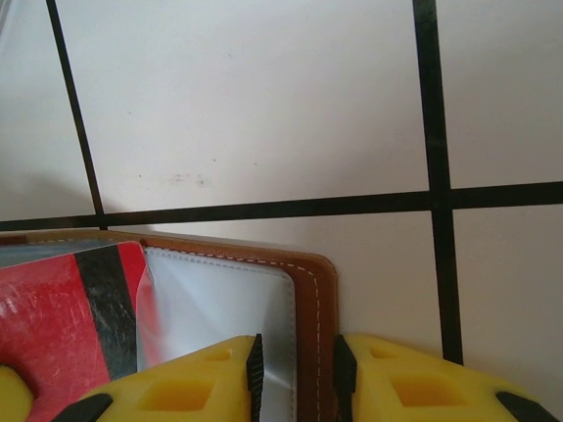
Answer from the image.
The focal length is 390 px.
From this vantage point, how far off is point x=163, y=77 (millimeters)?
Approx. 98 mm.
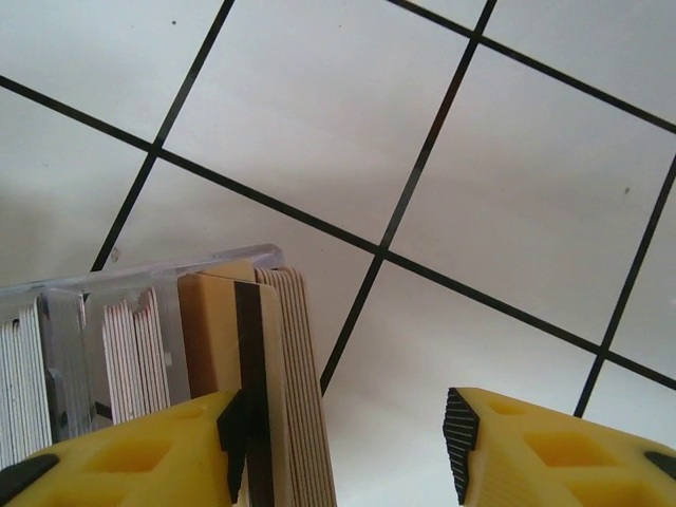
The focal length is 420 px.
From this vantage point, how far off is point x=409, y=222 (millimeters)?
Approx. 169 mm.
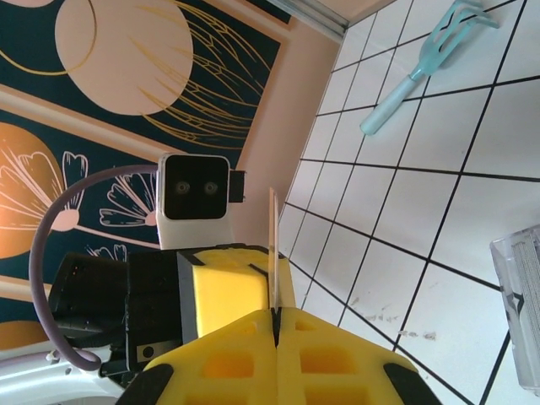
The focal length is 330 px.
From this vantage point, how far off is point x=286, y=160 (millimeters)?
Approx. 792 mm.
